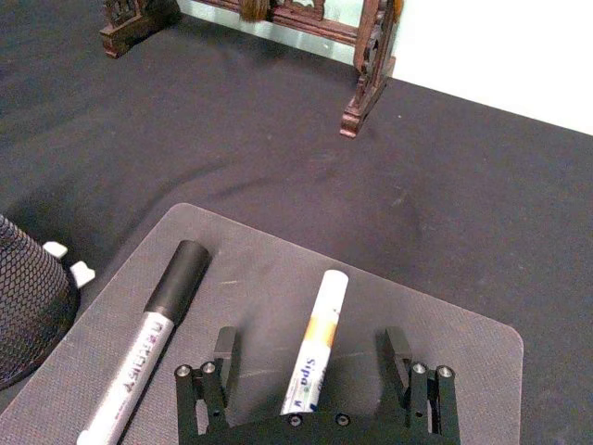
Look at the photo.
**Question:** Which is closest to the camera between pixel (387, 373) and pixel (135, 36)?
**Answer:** I'd say pixel (387, 373).

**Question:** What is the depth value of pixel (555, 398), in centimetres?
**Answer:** It's 18.2cm away.

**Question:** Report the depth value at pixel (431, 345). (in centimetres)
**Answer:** It's roughly 19.6cm from the lens.

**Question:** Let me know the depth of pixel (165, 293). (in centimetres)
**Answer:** Estimated at 19.4cm.

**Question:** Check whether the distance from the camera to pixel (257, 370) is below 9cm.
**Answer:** No.

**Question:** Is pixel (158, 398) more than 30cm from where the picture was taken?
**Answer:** No.

